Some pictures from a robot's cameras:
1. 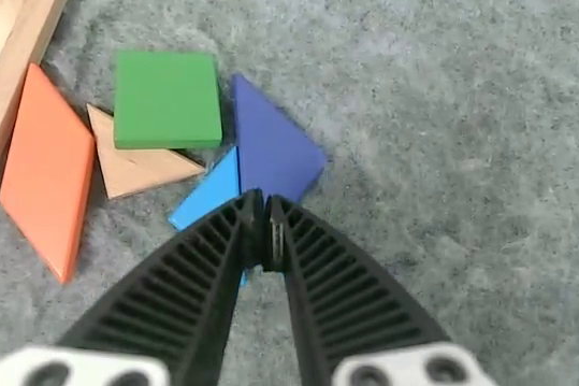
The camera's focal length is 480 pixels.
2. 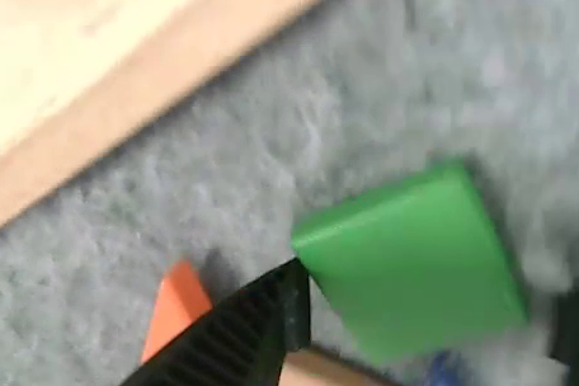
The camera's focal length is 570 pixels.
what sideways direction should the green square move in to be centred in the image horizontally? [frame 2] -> left
